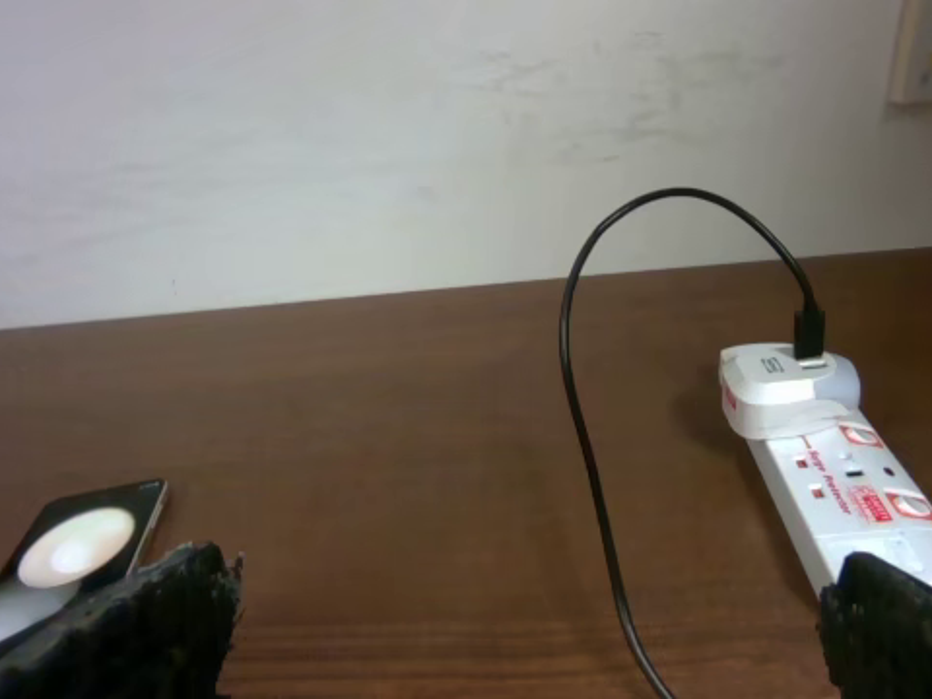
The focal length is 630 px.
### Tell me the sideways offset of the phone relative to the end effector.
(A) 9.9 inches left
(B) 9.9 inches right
A

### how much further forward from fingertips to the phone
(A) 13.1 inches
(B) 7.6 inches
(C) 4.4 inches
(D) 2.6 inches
B

